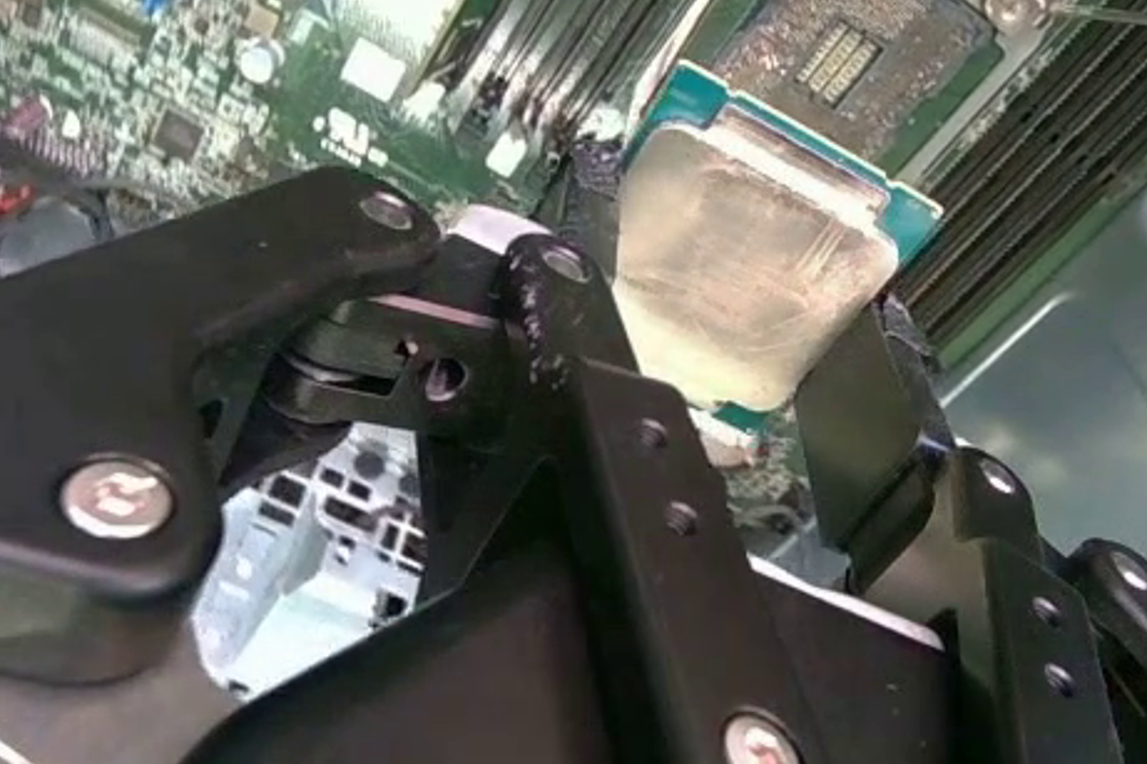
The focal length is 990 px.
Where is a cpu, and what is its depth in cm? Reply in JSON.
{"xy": [750, 250], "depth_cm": 14.4}
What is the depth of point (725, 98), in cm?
13.5
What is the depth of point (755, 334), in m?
0.153
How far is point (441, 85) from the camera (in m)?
0.235
